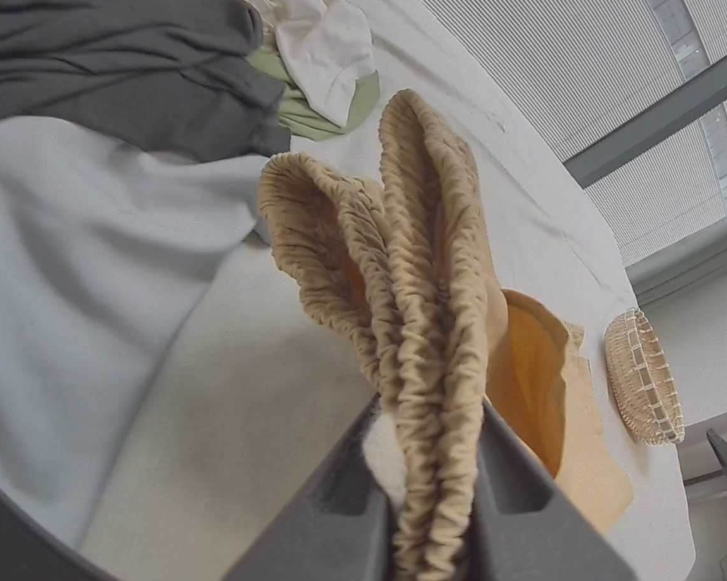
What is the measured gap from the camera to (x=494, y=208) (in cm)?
41.3

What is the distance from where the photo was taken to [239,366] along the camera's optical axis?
0.166 meters

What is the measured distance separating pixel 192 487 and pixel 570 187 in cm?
117.5

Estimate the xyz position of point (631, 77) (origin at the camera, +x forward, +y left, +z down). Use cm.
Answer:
(83.5, -105.7, -81.0)

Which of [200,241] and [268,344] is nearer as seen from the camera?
[200,241]

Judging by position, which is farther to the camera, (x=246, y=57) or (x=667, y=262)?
(x=667, y=262)

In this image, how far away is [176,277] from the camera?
14.7cm

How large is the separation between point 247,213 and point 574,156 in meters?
1.536

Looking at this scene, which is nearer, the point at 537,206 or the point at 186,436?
the point at 186,436

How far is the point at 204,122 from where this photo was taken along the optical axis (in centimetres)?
15.4

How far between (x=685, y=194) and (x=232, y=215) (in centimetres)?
195.1

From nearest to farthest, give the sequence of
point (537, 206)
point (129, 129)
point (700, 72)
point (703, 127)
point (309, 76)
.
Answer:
point (129, 129) → point (309, 76) → point (537, 206) → point (700, 72) → point (703, 127)

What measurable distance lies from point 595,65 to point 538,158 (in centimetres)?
63.8

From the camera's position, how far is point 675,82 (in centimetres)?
77.5

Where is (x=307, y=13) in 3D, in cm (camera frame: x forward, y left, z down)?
(22.3, 6.0, -23.7)

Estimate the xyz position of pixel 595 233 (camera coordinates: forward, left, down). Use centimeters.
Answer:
(88.5, -74.9, -16.1)

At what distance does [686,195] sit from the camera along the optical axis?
109.6 centimetres

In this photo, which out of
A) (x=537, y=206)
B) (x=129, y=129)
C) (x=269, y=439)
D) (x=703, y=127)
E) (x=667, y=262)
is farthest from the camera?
(x=667, y=262)

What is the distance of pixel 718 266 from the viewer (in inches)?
43.90

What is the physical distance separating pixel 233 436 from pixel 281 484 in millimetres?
34

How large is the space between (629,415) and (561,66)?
1.200 metres

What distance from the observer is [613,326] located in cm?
48.3

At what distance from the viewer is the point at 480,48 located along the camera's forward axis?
2.986ft
